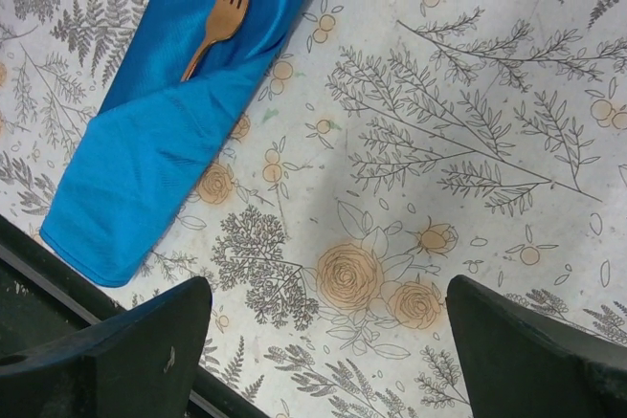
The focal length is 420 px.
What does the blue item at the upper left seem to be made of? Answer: Fabric
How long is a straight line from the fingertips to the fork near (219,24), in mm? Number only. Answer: 182
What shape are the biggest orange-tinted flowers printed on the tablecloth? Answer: Roughly round
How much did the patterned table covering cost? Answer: The photo can't tell us what the table covering cost.
